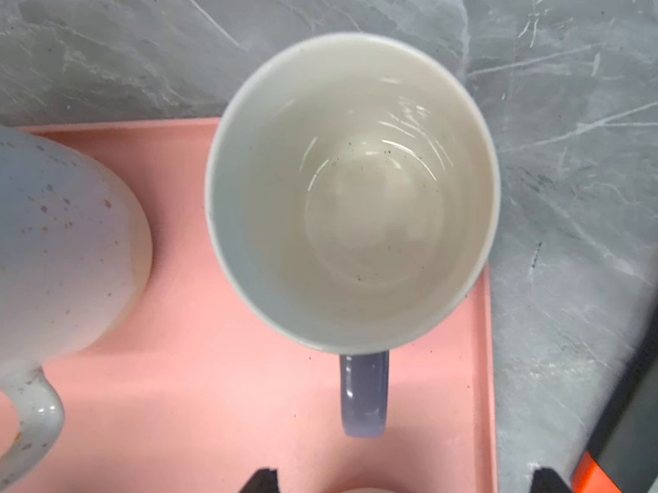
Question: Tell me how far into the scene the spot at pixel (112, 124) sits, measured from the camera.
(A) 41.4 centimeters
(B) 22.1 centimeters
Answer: B

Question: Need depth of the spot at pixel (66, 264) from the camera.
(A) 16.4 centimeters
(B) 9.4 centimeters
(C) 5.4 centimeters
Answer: A

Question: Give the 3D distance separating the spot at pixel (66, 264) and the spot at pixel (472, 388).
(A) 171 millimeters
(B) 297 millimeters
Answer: A

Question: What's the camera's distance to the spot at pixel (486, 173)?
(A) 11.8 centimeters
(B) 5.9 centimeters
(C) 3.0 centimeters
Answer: A

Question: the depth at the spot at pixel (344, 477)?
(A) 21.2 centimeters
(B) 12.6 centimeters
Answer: A

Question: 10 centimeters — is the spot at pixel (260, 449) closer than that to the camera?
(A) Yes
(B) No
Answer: B

